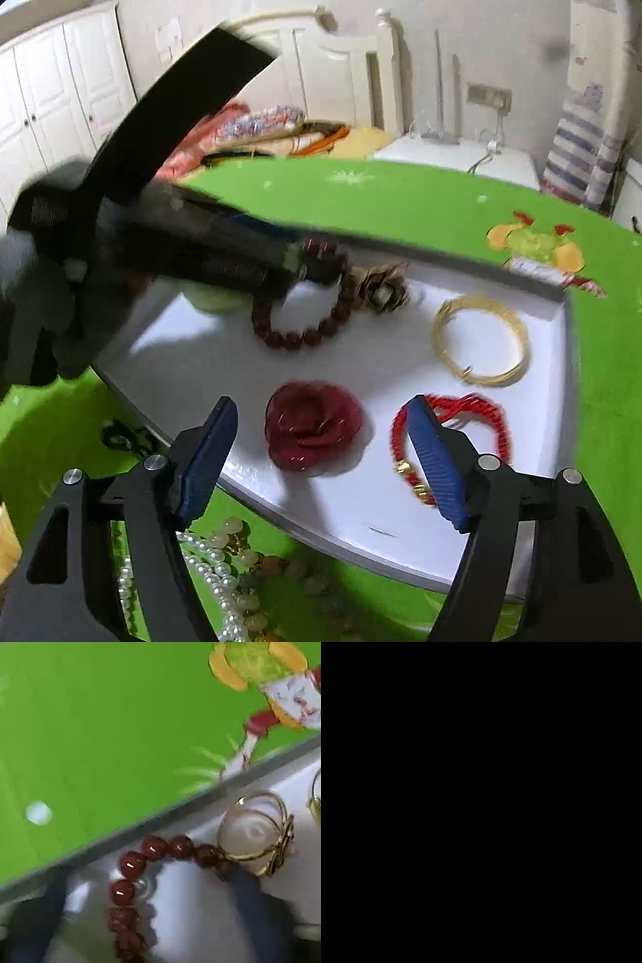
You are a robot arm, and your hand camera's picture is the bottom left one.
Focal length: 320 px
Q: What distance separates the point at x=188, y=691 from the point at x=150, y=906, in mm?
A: 146
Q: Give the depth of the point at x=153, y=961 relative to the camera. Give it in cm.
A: 12.6
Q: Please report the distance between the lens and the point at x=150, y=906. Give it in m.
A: 0.138
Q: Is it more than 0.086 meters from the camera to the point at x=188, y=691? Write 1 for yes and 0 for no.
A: 1
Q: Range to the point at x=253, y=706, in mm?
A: 207
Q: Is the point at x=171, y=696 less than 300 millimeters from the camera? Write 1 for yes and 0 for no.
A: 1
